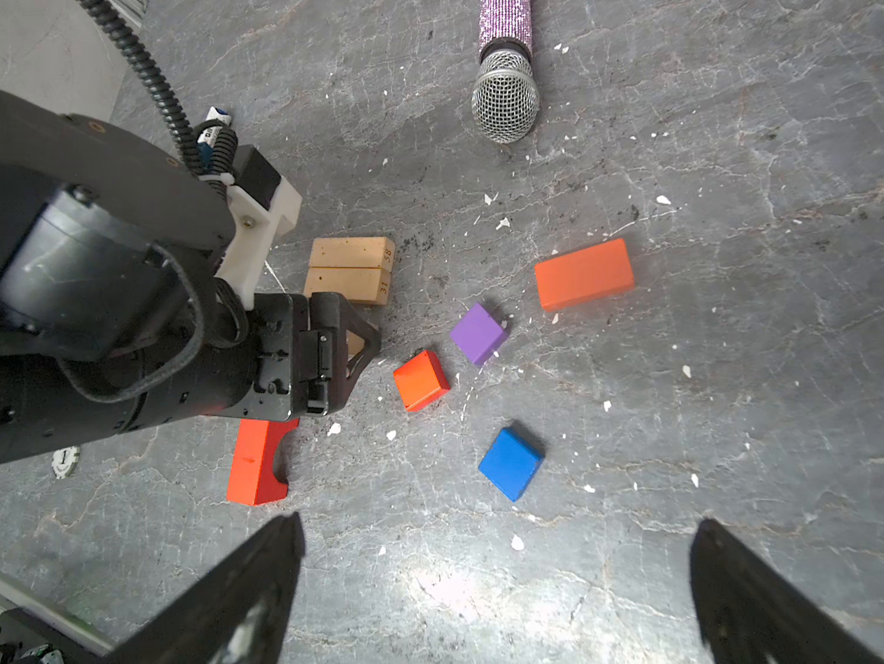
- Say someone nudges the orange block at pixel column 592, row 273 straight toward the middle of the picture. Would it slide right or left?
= left
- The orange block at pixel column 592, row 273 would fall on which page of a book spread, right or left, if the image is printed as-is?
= right
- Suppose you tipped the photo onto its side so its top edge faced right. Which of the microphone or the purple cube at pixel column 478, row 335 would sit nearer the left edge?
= the purple cube
